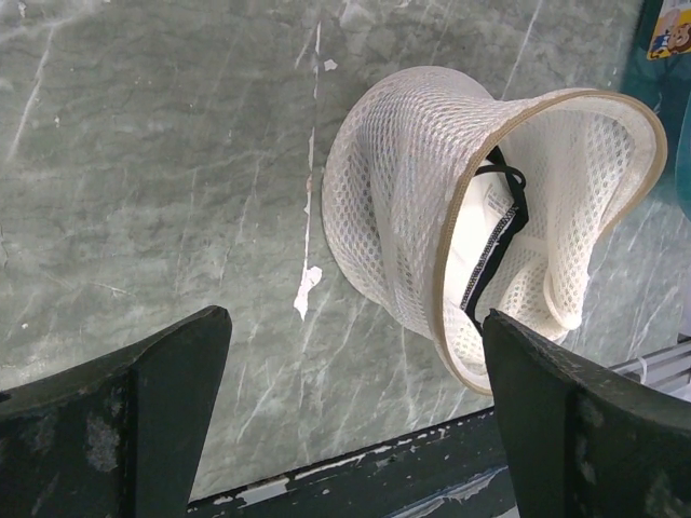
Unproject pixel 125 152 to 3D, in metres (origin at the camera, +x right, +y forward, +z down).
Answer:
(-0.103, 0.224, -0.050)

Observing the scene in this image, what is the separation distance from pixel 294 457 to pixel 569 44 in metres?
0.395

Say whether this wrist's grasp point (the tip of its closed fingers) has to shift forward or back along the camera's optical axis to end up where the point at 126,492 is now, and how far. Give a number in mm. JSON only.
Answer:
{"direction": "back", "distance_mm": 58}

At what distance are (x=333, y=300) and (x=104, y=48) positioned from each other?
179mm

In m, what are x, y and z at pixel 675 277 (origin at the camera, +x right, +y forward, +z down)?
(0.437, 0.587, 0.025)

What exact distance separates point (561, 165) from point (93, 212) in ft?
0.810

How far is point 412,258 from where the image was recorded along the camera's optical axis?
7.31 inches

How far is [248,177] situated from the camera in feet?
0.844

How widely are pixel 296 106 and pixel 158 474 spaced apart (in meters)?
0.210

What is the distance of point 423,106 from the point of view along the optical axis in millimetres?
197

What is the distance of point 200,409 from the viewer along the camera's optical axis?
12.7cm

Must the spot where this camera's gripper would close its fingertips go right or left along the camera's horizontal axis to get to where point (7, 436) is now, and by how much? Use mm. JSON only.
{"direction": "left", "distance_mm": 47}

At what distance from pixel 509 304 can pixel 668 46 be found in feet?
1.007

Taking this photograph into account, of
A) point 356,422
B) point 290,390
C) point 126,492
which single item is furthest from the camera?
point 356,422

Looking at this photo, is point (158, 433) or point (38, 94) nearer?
point (158, 433)

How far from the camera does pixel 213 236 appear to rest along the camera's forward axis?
0.829 feet

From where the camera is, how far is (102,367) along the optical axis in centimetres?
9.5

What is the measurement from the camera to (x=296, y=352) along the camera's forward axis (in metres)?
0.292

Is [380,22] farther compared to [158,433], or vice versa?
[380,22]

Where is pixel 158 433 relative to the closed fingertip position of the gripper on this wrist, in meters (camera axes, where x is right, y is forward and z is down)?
(-0.044, -0.046, 0.020)

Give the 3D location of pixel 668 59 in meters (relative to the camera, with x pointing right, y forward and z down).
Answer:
(0.286, 0.392, -0.176)

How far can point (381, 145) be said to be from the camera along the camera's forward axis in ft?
0.728

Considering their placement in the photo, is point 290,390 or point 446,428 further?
point 446,428

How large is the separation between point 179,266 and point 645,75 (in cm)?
44.7

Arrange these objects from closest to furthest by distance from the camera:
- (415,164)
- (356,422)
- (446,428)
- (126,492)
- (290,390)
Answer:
(126,492), (415,164), (290,390), (356,422), (446,428)

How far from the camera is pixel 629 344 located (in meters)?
0.548

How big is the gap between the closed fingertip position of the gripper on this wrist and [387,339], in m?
0.188
